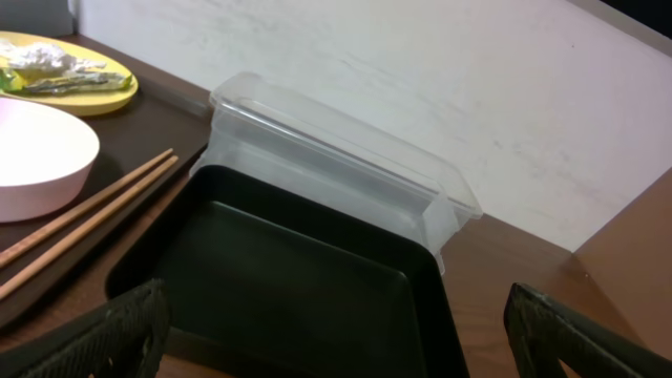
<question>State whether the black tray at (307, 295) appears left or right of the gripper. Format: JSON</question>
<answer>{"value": "left"}</answer>
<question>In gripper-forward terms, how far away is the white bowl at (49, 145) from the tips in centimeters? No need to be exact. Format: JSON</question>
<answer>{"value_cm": 22}</answer>
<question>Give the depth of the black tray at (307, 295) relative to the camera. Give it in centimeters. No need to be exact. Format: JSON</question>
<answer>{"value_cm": 31}</answer>
